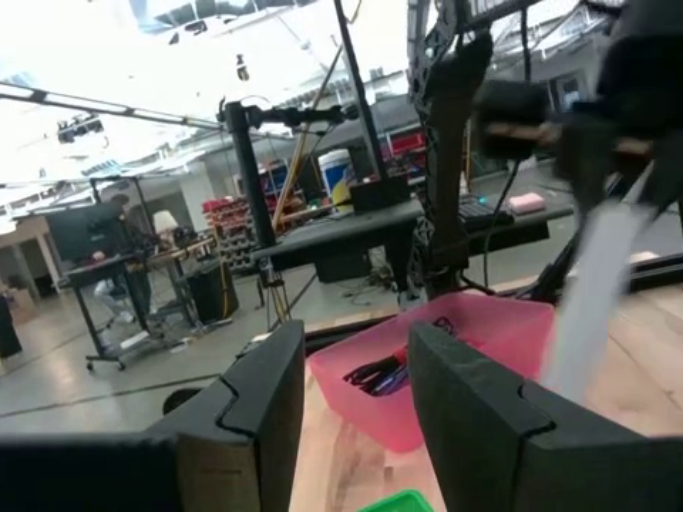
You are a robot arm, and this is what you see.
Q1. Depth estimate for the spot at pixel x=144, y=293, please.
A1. Approx. 3579 millimetres

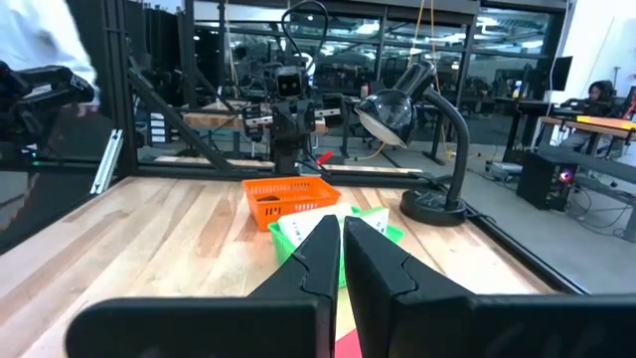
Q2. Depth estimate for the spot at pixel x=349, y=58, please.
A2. Approx. 3959 millimetres

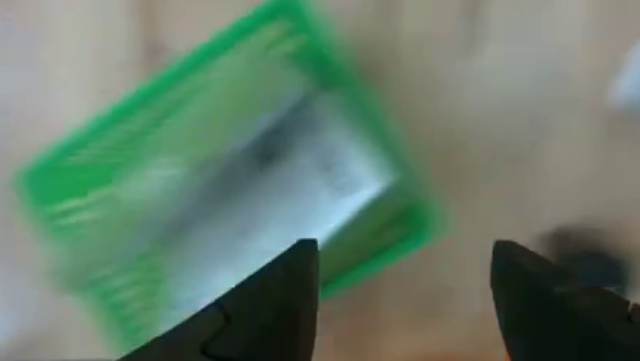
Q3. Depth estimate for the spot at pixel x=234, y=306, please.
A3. Approx. 74 millimetres

